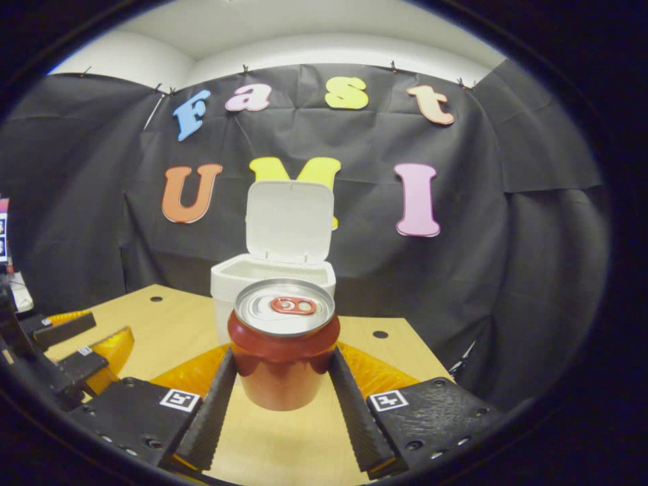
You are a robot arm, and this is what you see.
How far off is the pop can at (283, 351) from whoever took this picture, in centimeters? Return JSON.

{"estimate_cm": 8.7}

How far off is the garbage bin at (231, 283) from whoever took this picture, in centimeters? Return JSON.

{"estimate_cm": 29.1}

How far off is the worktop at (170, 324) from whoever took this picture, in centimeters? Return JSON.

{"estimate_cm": 50.8}

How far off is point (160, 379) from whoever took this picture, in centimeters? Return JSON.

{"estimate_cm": 5.9}

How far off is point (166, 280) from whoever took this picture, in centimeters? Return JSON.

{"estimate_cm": 81.3}

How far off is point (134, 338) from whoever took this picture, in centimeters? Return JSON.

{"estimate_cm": 36.7}

